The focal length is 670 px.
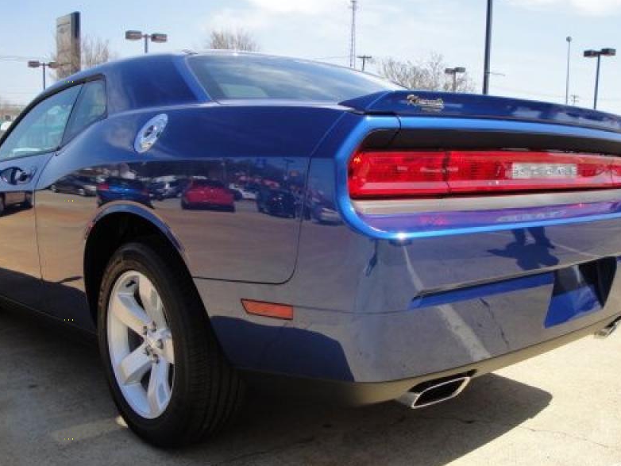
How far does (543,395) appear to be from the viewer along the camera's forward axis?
3.06 m

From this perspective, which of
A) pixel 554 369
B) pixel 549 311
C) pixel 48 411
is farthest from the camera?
pixel 554 369

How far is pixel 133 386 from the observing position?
267 centimetres

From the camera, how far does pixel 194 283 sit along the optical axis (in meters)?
2.25

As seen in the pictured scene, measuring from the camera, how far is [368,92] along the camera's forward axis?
10.0ft

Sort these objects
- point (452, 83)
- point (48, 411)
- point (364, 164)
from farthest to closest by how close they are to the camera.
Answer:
point (452, 83), point (48, 411), point (364, 164)

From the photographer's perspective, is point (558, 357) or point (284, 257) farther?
point (558, 357)

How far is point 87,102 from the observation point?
3147 millimetres

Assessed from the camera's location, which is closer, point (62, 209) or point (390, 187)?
point (390, 187)

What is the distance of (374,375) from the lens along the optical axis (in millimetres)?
1889

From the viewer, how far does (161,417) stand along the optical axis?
242 cm

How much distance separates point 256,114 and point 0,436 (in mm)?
1669

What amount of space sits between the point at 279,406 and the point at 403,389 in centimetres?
110

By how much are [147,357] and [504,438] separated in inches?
55.8

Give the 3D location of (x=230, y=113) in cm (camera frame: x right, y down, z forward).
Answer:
(-27, -40, 223)

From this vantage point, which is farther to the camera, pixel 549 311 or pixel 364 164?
pixel 549 311

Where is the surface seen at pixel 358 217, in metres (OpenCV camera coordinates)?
(0.13, -0.04, 1.81)

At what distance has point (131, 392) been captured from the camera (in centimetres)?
266

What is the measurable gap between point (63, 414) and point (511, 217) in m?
2.04

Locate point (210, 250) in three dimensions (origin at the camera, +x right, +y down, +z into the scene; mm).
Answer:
(-322, 56, 2146)

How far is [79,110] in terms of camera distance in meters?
3.20

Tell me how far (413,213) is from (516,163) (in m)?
0.55

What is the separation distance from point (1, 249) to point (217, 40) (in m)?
26.4
